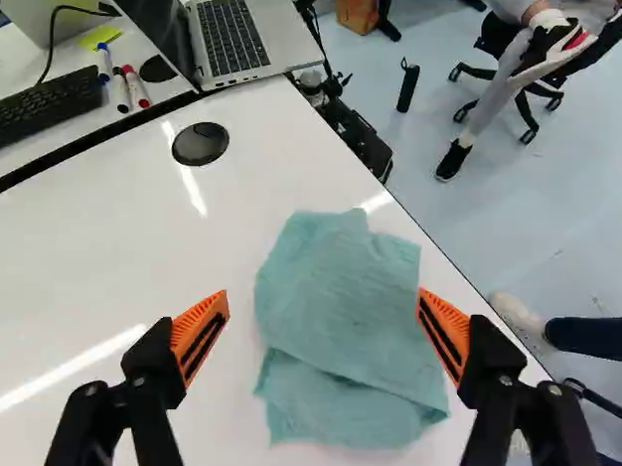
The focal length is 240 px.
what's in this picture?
a teal cloth lies on a glossy white table between two orange and black grippers, with a laptop, keyboard and markers further back.

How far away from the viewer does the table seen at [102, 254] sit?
Somewhere near 12.3 inches.

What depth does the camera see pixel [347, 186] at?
Estimated at 13.2 inches.

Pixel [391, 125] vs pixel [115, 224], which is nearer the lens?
Pretty sure it's pixel [115, 224].

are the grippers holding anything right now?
nothing that i can see

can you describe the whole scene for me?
two robot grippers with orange fingers reach over a shiny white table where a teal cloth is spread out. a laptop, a black keyboard and some markers sit at the back left. to the right, people's legs and the base of an office chair are visible on a pale floor.

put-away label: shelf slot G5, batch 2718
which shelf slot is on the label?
slot G5

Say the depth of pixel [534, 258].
41.8 inches.

